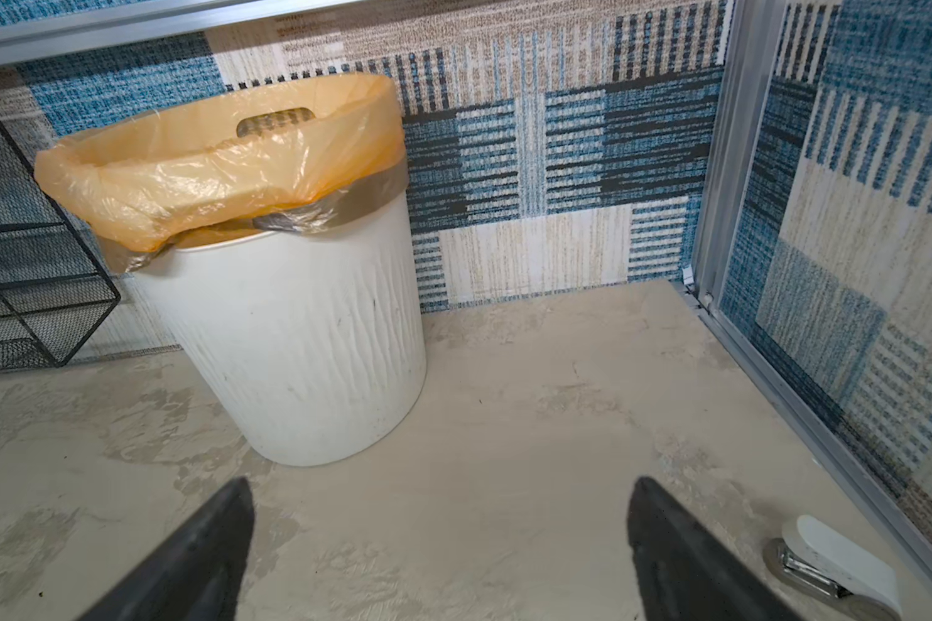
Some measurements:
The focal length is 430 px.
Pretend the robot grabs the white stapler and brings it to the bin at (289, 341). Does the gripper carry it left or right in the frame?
Left.

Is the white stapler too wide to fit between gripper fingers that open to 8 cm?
Nope.

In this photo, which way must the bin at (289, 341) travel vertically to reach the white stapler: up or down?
Down.

